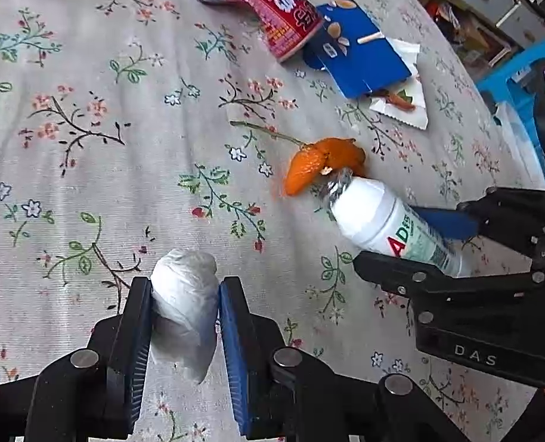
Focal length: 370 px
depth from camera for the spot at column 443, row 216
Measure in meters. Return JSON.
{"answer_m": 0.208}
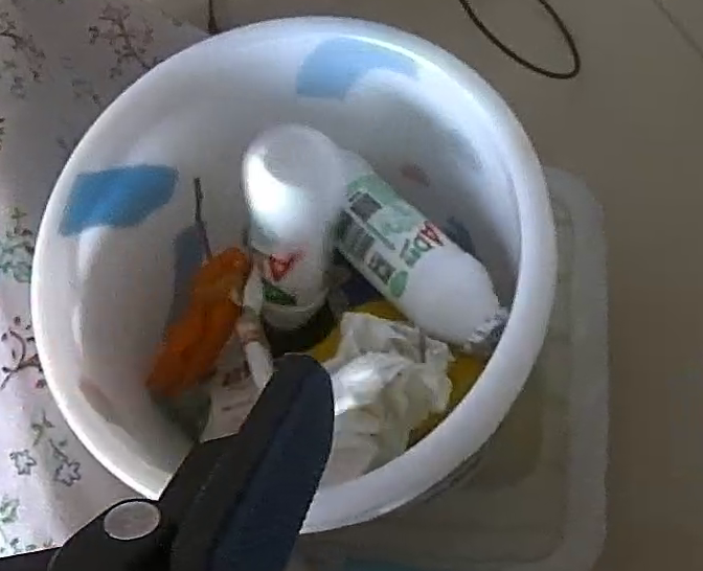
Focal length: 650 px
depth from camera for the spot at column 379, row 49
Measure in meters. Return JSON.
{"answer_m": 0.285}
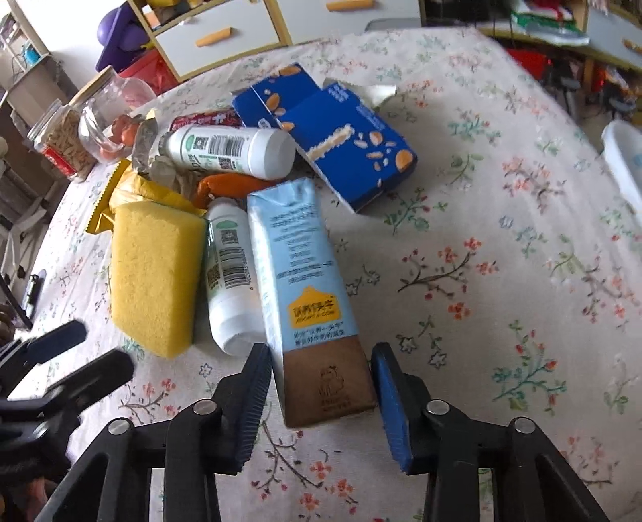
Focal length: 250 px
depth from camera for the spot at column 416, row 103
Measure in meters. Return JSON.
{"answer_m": 0.223}
